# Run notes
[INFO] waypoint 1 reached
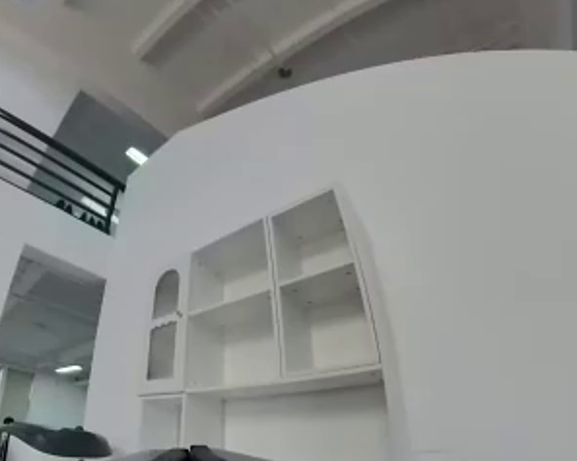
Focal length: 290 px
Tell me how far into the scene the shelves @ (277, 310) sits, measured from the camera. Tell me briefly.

It's roughly 0.92 m from the lens.

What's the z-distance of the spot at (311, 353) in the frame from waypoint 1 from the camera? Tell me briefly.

It's 1.02 m away.

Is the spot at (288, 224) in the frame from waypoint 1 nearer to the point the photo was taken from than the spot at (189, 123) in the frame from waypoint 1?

yes

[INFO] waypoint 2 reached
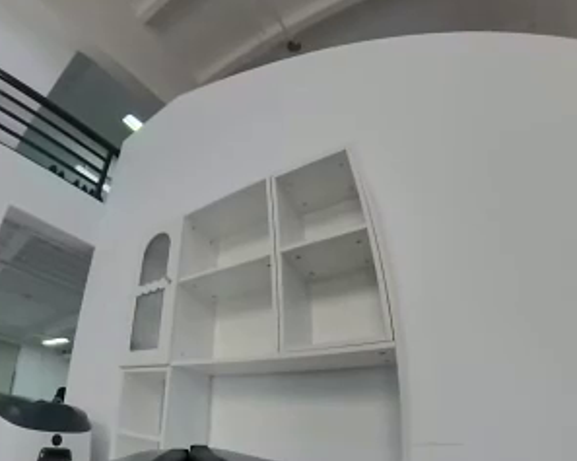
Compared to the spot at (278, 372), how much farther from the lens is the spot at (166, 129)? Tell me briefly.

The gap is 1.38 m.

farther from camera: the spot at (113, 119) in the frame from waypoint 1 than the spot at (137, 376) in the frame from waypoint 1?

yes

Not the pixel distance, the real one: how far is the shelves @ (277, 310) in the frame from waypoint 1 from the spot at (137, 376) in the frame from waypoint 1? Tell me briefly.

approx 1.05 m

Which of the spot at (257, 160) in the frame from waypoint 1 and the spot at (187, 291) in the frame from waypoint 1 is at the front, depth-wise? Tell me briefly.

Going with the spot at (187, 291) in the frame from waypoint 1.

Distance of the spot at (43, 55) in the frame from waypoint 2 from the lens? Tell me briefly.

Somewhere near 2.36 m.

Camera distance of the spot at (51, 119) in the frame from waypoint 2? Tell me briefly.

The camera is 2.20 m from the spot at (51, 119) in the frame from waypoint 2.

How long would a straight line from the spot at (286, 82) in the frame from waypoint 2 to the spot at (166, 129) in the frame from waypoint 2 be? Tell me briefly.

Best guess: 1.08 m.

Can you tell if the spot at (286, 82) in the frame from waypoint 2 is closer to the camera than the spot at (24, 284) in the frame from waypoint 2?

yes

